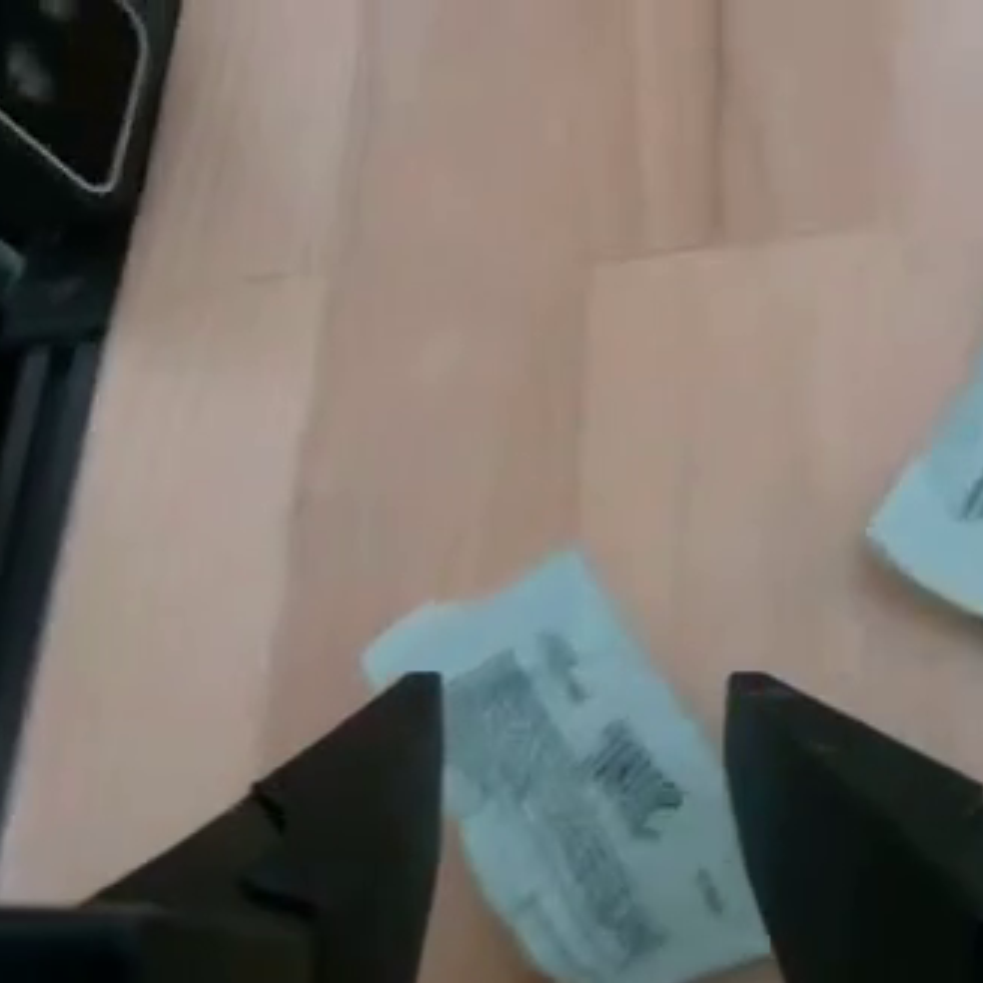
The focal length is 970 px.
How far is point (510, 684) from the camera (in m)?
0.134
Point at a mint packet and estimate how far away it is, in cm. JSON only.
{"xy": [579, 762], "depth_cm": 12.8}
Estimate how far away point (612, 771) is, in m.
0.126
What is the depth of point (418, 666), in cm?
14.0
